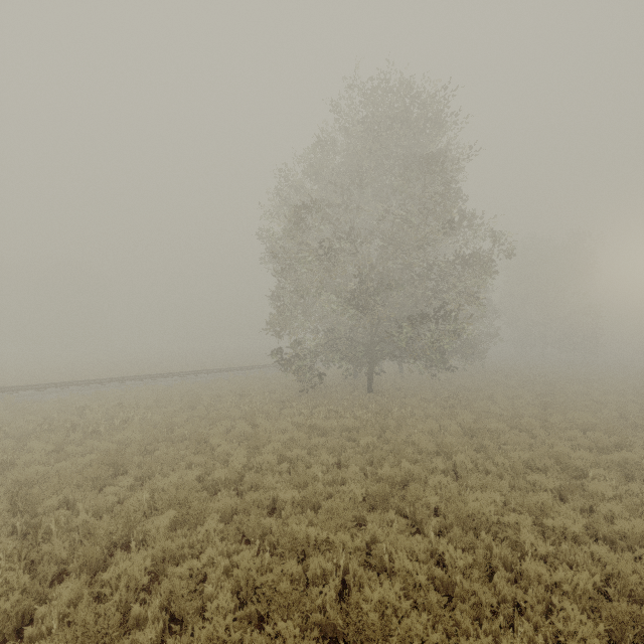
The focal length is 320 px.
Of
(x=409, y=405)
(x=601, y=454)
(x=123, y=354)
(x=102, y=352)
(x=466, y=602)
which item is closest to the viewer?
(x=466, y=602)

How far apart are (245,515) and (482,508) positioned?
4.91 metres

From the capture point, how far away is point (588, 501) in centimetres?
762

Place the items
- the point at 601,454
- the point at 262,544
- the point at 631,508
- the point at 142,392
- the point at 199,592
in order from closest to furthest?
the point at 199,592, the point at 262,544, the point at 631,508, the point at 601,454, the point at 142,392

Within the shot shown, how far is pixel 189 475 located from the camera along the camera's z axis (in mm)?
8539

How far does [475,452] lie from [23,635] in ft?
35.2

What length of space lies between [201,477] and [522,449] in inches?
407

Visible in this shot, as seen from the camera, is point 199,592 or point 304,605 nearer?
point 304,605

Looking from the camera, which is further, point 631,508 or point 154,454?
point 154,454

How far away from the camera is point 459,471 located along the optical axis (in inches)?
371

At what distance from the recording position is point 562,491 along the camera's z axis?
800cm

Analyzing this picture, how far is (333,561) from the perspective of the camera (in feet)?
18.3

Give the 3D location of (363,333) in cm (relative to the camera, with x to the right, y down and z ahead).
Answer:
(302, 84, 2325)

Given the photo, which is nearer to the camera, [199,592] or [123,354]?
[199,592]

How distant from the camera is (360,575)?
209 inches

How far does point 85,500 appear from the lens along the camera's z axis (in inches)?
299

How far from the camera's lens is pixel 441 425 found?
1412 centimetres

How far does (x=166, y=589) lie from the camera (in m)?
4.75

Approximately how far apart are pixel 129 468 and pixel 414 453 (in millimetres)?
8507

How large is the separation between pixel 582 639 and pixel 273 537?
4.69m
